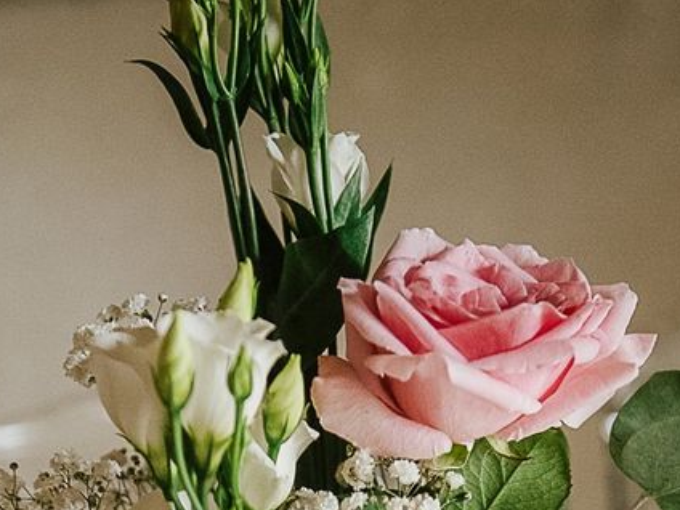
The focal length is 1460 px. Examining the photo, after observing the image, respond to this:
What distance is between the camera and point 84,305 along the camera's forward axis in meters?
1.68

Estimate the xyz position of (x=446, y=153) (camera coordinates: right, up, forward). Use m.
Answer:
(0.13, 0.12, 1.73)

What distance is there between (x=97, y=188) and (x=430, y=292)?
1.17 meters

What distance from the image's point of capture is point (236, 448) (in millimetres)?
475

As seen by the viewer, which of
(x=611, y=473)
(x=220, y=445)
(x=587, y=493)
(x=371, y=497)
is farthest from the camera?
(x=587, y=493)

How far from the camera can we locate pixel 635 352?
54 cm

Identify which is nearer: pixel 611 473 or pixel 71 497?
pixel 71 497

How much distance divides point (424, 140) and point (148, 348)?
1.29m

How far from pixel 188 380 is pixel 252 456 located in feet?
0.18

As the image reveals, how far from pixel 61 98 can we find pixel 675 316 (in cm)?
79

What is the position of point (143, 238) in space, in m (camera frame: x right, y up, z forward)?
(-0.23, 0.02, 1.68)

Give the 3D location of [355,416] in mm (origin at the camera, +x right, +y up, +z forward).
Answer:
(5, -57, 518)

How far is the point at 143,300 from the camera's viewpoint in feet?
1.94

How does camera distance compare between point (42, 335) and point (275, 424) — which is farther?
point (42, 335)

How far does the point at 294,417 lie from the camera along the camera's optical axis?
496mm

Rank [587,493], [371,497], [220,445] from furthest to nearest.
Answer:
[587,493]
[371,497]
[220,445]

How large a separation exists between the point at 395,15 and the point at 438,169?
0.19 m

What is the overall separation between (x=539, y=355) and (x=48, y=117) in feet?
3.97

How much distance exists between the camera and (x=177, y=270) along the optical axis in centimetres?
168

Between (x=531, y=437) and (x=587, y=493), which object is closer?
(x=531, y=437)

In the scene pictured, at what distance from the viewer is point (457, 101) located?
1726 millimetres

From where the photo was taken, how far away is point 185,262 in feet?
5.52

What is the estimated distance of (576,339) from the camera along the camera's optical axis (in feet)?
1.69
